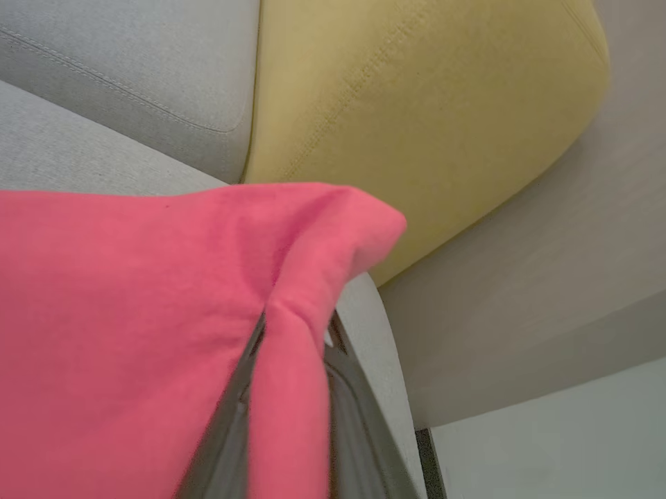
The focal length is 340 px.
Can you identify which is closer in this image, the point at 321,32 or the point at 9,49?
the point at 9,49

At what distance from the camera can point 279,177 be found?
1.492 feet

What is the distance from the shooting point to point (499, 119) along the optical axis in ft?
1.307

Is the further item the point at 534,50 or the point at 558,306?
the point at 558,306

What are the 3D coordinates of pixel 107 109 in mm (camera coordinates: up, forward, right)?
(158, 365, -250)

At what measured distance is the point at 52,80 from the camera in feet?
1.094

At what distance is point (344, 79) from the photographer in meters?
0.381

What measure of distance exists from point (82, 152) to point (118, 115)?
16.7 centimetres

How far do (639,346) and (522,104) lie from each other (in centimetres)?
30.9

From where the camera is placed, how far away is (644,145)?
1.383 feet

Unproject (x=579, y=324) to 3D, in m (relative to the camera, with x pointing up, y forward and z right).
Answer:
(-0.087, 0.411, 0.280)

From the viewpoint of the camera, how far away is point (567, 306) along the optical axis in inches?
16.75

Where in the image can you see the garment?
[57, 311]

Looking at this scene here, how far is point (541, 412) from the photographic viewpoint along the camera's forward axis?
0.502 meters

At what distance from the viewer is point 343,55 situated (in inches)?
15.20

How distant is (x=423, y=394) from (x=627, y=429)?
0.246m

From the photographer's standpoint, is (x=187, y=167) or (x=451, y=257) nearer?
(x=187, y=167)

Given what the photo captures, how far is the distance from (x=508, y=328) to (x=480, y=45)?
0.333 m
